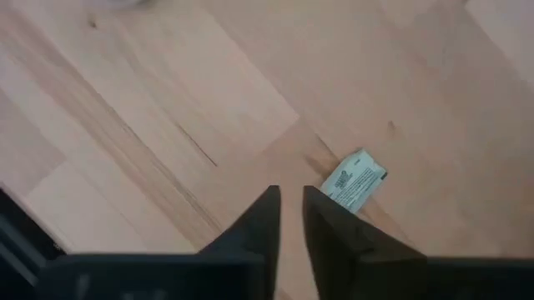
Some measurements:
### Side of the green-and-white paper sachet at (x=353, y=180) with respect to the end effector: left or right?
Right

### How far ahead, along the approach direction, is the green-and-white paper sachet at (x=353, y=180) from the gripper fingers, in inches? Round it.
About 3 in

